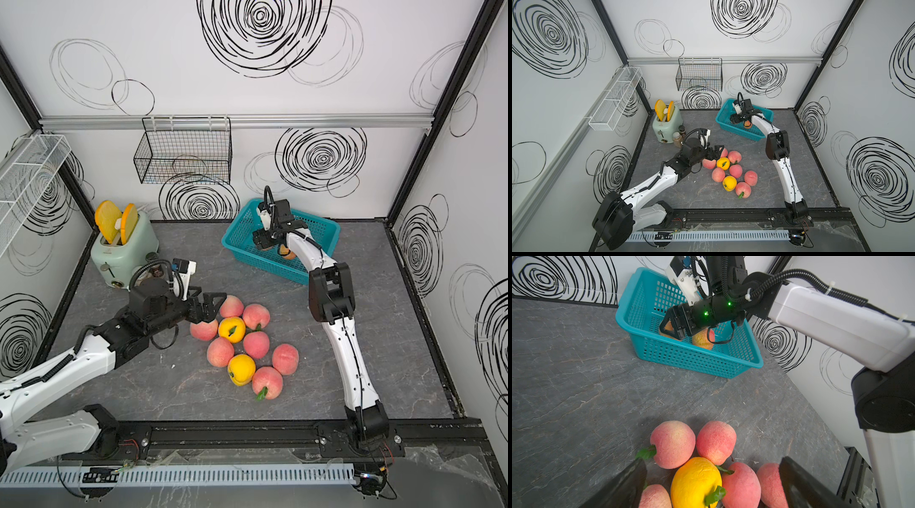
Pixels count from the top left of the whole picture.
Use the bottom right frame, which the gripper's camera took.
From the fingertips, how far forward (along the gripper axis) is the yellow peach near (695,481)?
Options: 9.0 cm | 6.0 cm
6.0 cm
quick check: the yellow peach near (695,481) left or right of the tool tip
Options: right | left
left
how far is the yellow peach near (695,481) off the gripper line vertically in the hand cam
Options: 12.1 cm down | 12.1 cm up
12.1 cm down
